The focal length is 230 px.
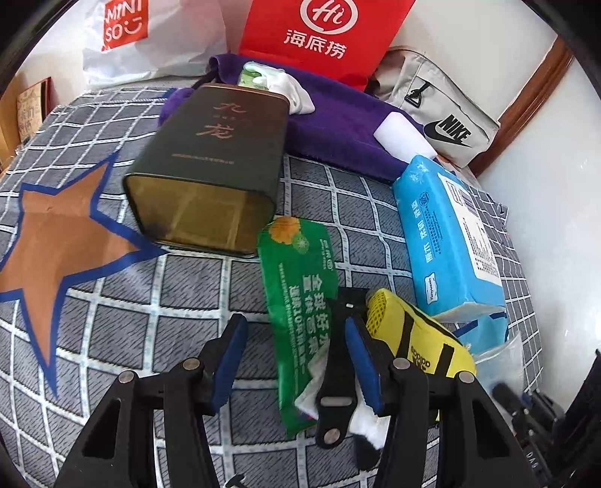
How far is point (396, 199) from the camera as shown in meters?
0.229

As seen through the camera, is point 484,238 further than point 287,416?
Yes

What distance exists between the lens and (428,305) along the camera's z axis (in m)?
0.162

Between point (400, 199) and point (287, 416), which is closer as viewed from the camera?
point (287, 416)

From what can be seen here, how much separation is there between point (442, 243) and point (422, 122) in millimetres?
333

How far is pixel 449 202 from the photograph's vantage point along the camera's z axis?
6.50 inches

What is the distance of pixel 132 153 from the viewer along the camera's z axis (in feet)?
0.489

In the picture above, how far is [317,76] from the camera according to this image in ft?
0.921

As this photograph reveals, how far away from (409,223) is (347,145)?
0.313 feet

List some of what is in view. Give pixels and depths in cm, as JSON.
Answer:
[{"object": "purple towel", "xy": [338, 124], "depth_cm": 26.6}, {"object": "green packet", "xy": [300, 296], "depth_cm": 12.0}, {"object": "dark green tin", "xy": [213, 165], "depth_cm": 9.3}, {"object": "blue tissue pack", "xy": [446, 236], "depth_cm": 15.1}]

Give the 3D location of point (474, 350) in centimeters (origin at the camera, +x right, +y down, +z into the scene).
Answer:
(18.4, 9.3, 17.4)

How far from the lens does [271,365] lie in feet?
0.395

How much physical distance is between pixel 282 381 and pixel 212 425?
4.6 cm

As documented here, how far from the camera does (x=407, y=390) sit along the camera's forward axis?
0.060 metres

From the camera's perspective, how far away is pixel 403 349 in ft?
0.411

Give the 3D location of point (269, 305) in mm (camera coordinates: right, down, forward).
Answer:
(-14, 22, 115)

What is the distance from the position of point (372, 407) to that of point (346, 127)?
312 millimetres

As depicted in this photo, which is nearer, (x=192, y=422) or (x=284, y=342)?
(x=192, y=422)
